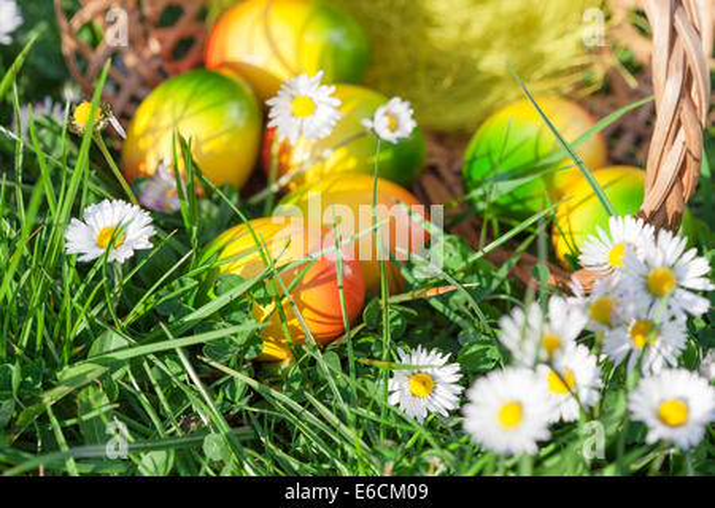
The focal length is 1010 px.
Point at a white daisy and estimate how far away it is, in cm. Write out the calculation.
Location: (509, 411)
Edges: (464, 416), (555, 407)
Size in pixels = sqrt((555 - 464)^2 + (416 - 407)^2) = 91 px
Real size: about 2.1 cm
Distance = focal length * real size / size in pixels = 1010 * 2.1 / 91 = 23.3 cm
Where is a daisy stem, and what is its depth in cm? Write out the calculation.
Location: (382, 281)
Edges: (378, 138), (382, 437)
Size in pixels = sqrt((382 - 378)^2 + (437 - 138)^2) = 299 px
Real size: about 8.6 cm
Distance = focal length * real size / size in pixels = 1010 * 8.6 / 299 = 29.1 cm
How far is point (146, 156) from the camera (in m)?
0.363
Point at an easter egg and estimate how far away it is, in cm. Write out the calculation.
Location: (351, 151)
Edges: (262, 153), (423, 140)
Size in pixels = sqrt((423 - 262)^2 + (153 - 140)^2) = 162 px
Real size: about 5.9 cm
Distance = focal length * real size / size in pixels = 1010 * 5.9 / 162 = 36.8 cm
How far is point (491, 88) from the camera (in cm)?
44.8
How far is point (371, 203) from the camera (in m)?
0.332
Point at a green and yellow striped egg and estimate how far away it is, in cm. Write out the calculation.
Location: (529, 151)
Edges: (463, 184), (595, 123)
Size in pixels = sqrt((595 - 463)^2 + (184 - 123)^2) = 145 px
Real size: about 5.3 cm
Distance = focal length * real size / size in pixels = 1010 * 5.3 / 145 = 36.9 cm
